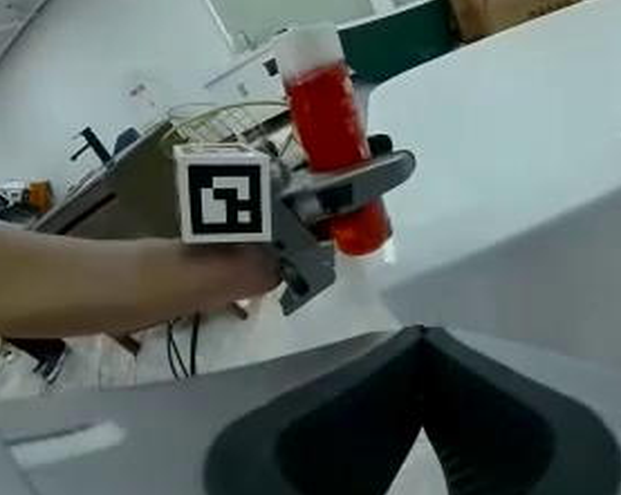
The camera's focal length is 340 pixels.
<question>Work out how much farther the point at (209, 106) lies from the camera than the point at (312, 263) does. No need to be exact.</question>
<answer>~3.3 meters</answer>
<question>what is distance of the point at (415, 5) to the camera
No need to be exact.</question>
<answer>~2.3 meters</answer>
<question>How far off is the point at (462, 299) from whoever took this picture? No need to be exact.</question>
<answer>~0.3 meters</answer>
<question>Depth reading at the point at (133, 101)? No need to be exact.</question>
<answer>~3.7 meters</answer>
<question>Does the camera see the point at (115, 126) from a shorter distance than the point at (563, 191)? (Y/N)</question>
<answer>N</answer>
